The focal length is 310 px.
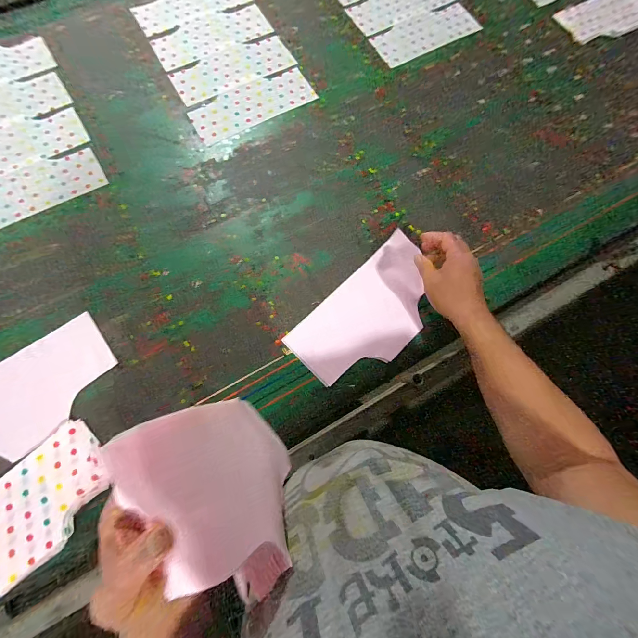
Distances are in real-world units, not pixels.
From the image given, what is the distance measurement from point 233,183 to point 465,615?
71.9cm

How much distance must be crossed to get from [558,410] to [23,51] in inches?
52.21

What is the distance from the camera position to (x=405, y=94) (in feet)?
2.469

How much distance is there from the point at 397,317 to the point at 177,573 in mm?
482

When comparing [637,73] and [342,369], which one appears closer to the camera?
[342,369]

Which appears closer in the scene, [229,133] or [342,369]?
[342,369]

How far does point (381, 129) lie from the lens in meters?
0.721

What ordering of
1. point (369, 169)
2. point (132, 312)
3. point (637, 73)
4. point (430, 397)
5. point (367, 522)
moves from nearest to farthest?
point (367, 522) < point (430, 397) < point (132, 312) < point (369, 169) < point (637, 73)

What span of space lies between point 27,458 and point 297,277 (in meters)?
0.531

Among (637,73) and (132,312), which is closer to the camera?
(132,312)

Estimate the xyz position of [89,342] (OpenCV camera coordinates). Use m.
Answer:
(-0.415, 0.042, 0.553)

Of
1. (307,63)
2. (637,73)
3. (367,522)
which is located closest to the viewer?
(367,522)

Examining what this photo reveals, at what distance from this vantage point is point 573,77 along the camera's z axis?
31.64 inches

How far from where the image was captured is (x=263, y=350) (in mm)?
561

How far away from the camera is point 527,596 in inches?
7.68

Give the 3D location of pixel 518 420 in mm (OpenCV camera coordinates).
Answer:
(261, 133, 401)

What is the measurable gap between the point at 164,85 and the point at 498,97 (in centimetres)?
83.6

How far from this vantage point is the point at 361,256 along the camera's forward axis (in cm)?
62.2

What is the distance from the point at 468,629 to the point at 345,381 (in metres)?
0.377

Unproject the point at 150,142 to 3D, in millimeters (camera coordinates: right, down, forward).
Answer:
(-374, -393, 680)

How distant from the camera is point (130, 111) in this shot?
27.56 inches

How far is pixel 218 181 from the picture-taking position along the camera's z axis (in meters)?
0.654

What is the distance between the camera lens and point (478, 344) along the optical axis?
42.3cm
